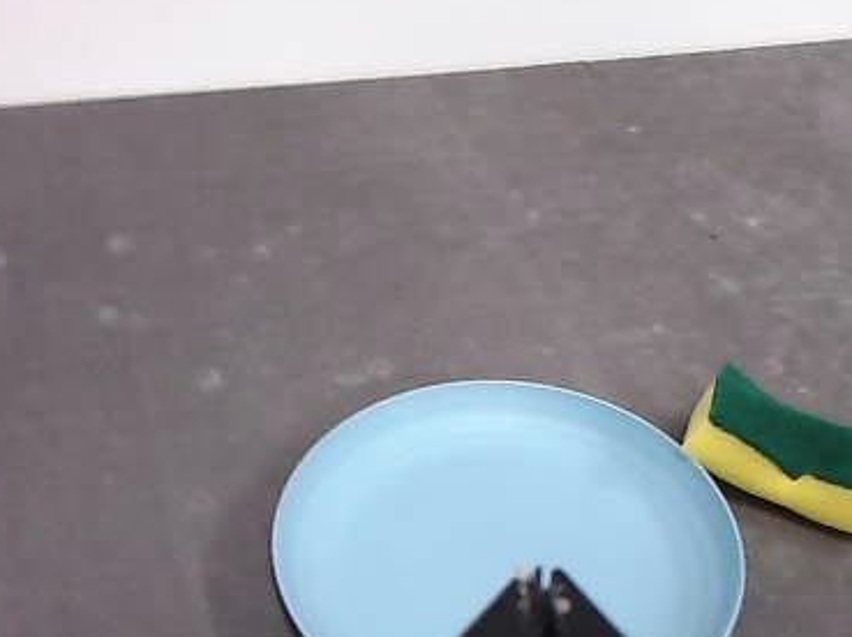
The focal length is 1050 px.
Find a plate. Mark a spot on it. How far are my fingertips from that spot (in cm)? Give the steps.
Where the fingertips would meet: pixel (540, 605), depth: about 13.3 cm
Plate: pixel (449, 485), depth: about 49.2 cm
Forward = object depth - fingertip depth = 49.2 - 13.3 = 35.9 cm
Right of the fingertips: about -4.3 cm
Down from the fingertips: about 1.6 cm
Distance = sqrt(forward^2 + right^2 + down^2) = sqrt(35.9^2 + (-4.3)^2 + 1.6^2) = 36.2 cm
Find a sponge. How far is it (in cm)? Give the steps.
Position in the image: (830, 471)
Edge pixels: (780, 501), (814, 415)
Apparent size = sqrt((814 - 780)^2 + (501 - 415)^2) = 92 px
Actual size: about 4.4 cm
Depth = focal length * actual size / apparent size = 1050 * 4.4 / 92 = 50.2 cm
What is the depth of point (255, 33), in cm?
78.2
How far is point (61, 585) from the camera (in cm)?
43.1
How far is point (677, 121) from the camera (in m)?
0.84
